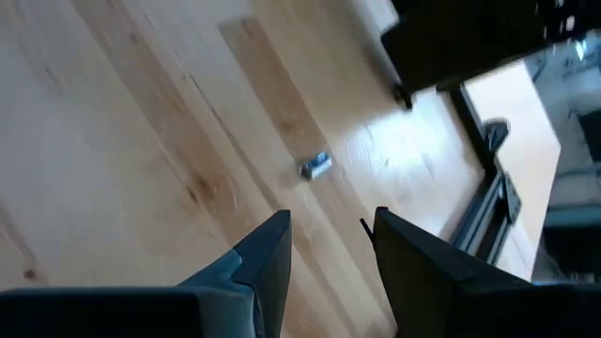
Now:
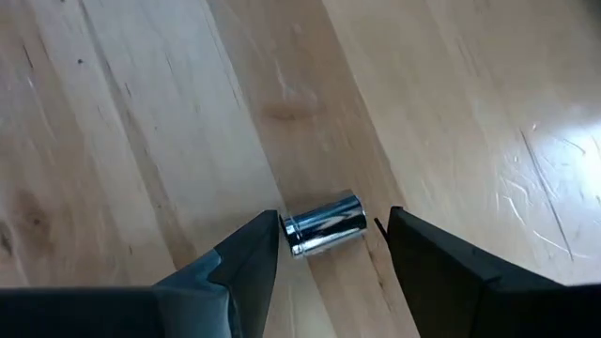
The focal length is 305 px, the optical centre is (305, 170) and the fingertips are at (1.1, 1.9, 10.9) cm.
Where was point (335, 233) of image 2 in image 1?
[326, 161]
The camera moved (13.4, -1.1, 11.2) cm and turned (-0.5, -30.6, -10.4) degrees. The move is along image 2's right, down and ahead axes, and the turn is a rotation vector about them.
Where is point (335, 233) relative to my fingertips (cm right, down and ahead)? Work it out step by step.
In image 1: (326, 161)
Lens distortion: small
Corrected for the turn = (326, 161) rotated by (0.5, 30.6, 10.4) degrees = (516, 178)
Disparity in x = 516 - 335 = 181 px
Pixels from centre = 516 - 305 = 211 px
Depth = (focal length * move right - pixels from centre * move ahead) / disparity = (305 * 13.4 - 211 * 11.2) / 181 = (4087 - 2363.2) / 181 = 1723.8 / 181 = 9.5 cm
Right of the camera = (x - centre x) * depth / focal length = (335 - 305) * 9.5 / 305 = 0.9 cm
Down from the camera = (y - centre y) * depth / focal length = (233 - 170) * 9.5 / 305 = 2.0 cm
From the fingertips = (right, down, depth) - fingertips = (0.9, 2.0, 9.5) - (1.1, 1.9, 10.9) = (-0.2, 0.1, -1.4) cm
Between the fingers? yes
